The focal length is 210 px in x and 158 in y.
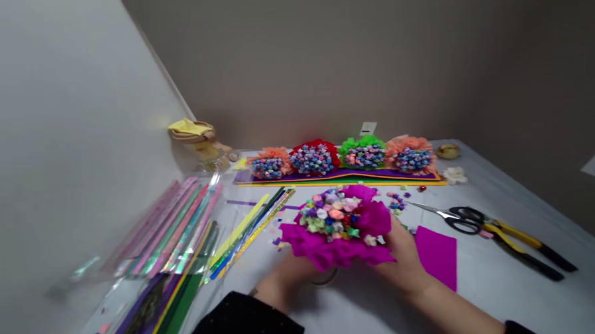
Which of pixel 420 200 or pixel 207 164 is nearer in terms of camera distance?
pixel 420 200

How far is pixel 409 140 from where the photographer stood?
47.3cm

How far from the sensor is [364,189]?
30.3 centimetres

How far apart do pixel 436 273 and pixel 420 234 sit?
7.5 centimetres

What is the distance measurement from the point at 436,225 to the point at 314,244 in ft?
0.97

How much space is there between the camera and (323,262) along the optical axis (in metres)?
0.21

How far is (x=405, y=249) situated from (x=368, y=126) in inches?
17.77

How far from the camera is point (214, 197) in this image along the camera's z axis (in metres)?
0.50

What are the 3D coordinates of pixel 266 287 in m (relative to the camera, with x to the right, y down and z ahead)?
(-0.035, 0.191, 0.271)

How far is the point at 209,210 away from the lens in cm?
46.7

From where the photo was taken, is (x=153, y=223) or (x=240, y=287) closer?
(x=240, y=287)

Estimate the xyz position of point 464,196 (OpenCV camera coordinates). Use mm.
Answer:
(361, 84, 432)

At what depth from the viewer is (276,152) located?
512 millimetres

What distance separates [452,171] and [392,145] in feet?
0.52

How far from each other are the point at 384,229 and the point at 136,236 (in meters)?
0.44

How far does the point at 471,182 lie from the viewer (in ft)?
1.52

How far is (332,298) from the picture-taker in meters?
0.32

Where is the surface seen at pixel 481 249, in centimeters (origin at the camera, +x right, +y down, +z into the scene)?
(30.8, 18.3, 34.1)

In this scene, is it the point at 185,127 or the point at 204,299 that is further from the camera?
the point at 185,127

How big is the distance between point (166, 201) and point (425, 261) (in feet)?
1.76

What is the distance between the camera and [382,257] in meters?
0.20

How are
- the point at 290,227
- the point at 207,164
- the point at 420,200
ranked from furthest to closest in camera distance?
the point at 207,164, the point at 420,200, the point at 290,227

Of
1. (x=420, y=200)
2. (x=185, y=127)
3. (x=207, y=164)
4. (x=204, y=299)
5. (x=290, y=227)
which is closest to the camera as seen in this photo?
(x=290, y=227)
